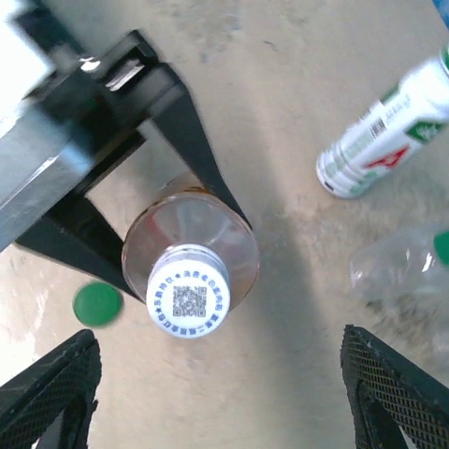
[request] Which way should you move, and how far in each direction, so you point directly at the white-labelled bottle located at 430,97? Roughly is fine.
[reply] right 16 cm and up 3 cm
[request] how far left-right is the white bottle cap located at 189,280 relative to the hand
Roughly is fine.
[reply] left 1 cm
